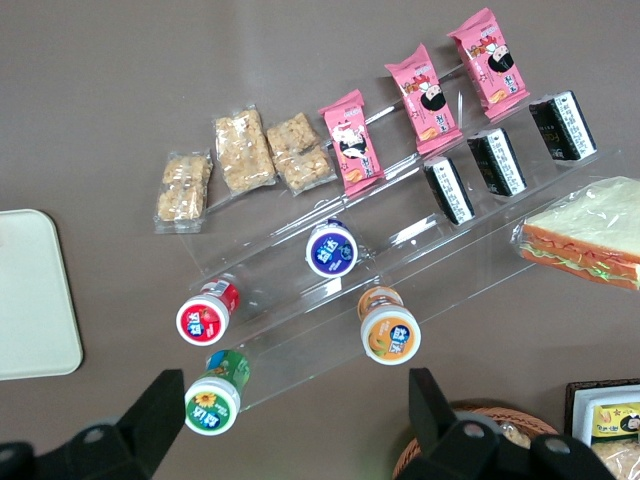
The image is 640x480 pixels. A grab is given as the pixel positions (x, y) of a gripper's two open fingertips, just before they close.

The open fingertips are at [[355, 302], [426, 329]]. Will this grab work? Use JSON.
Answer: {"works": true}

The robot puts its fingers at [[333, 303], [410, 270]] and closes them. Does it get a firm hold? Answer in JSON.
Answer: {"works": false, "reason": "misses"}

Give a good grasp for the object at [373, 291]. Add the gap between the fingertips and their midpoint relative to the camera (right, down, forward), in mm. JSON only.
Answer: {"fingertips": [[355, 349], [394, 286]], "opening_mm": 77, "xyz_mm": [51, 78, 389]}

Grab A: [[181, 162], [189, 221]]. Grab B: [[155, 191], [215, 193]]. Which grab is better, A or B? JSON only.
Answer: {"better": "B", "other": "too_narrow"}

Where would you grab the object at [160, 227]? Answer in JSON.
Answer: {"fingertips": [[156, 189], [214, 195]]}

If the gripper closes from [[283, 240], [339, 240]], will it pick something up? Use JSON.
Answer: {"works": false, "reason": "finger_hits_object"}

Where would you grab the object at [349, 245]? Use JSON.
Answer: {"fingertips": [[299, 248], [363, 245]]}

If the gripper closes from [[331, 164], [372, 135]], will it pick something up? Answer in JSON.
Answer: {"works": true}

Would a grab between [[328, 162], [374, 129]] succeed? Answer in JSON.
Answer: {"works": true}

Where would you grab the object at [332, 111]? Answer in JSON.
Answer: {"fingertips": [[329, 162], [375, 136]]}

